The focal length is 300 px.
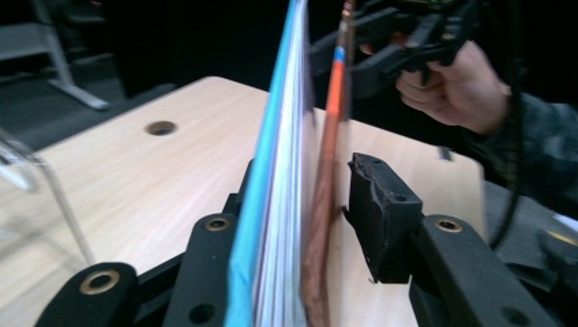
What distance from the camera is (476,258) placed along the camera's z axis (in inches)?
2.36

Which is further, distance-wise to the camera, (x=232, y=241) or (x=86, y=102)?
(x=86, y=102)

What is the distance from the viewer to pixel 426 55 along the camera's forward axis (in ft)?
0.672

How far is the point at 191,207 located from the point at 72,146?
0.227m

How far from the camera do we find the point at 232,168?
44.1cm

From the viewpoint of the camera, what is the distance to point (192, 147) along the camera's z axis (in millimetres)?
470

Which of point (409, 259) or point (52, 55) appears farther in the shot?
point (52, 55)

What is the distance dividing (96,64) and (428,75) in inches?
100.39

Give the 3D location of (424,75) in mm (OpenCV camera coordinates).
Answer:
(113, -73, 244)

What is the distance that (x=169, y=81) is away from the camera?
1605 mm

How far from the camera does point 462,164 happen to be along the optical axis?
0.523 metres

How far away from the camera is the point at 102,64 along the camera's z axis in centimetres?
218.4

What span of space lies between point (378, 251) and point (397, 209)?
1.4 cm

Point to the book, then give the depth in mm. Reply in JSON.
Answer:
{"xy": [286, 205], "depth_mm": 68}

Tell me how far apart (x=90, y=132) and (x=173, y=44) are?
1169mm

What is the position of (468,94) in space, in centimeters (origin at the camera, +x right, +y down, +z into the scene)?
(16.4, -6.3, 26.9)

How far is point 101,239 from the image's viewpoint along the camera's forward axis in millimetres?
320
